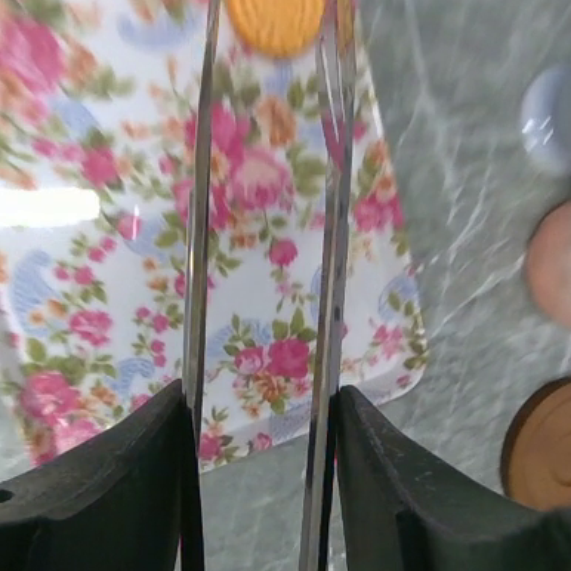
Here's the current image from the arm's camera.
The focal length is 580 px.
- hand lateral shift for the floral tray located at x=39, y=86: left 10.8 cm
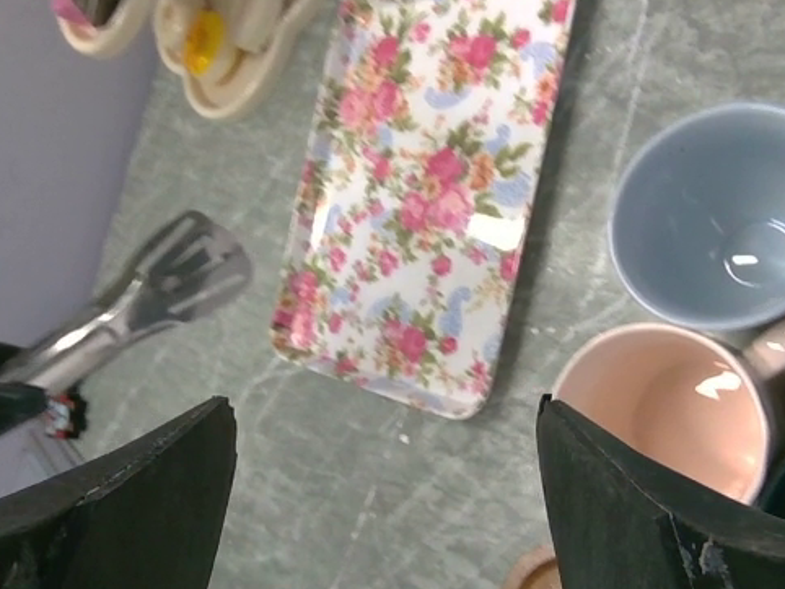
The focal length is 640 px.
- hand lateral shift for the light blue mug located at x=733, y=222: right 15.2 cm
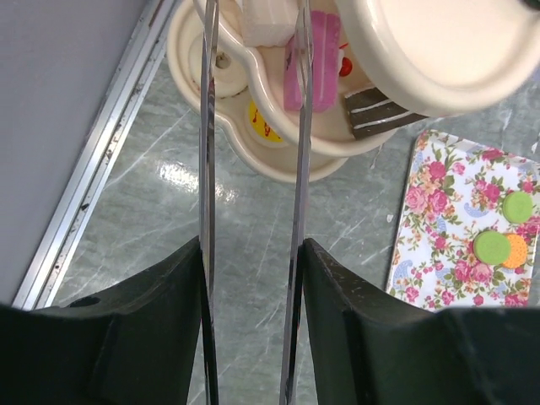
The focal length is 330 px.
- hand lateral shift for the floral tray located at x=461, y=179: right 26.1 cm
